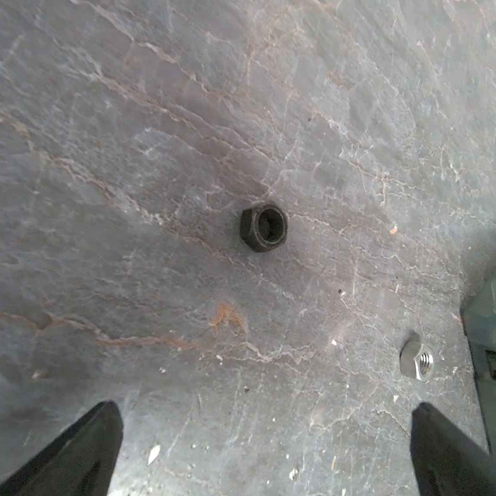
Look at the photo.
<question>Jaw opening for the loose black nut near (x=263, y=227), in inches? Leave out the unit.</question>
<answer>0.9</answer>
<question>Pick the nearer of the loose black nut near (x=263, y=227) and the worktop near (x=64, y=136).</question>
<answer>worktop</answer>
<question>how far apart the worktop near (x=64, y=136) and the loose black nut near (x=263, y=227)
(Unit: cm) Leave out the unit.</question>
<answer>8.5</answer>
